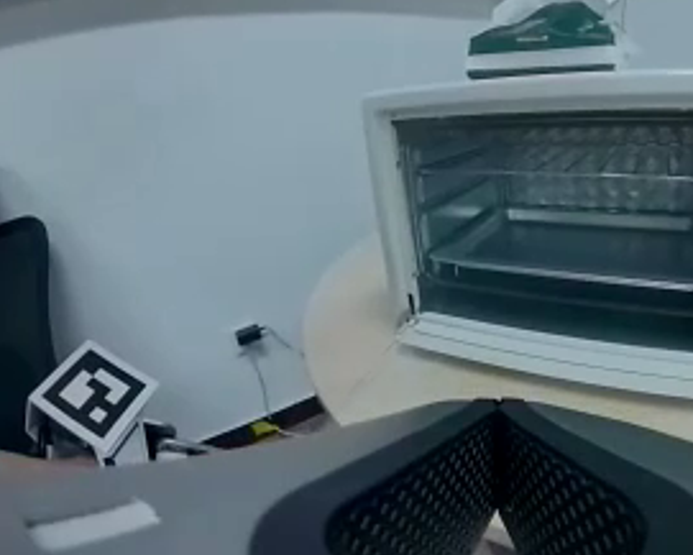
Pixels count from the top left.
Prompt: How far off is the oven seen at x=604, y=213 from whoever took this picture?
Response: Approximately 42.7 centimeters

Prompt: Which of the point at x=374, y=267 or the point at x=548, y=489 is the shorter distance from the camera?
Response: The point at x=548, y=489

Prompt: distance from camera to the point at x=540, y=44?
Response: Approximately 27.7 centimeters

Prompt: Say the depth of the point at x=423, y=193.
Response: Approximately 40.0 centimeters

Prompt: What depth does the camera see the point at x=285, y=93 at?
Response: Approximately 107.3 centimeters

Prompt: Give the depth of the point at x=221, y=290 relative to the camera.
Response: Approximately 120.0 centimeters

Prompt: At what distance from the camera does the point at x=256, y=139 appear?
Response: Approximately 109.5 centimeters

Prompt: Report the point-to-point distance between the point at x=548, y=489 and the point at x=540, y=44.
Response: Approximately 35.1 centimeters

